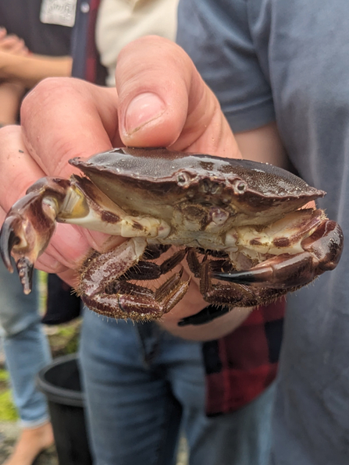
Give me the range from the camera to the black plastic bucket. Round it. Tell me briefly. Approximately 140 cm.
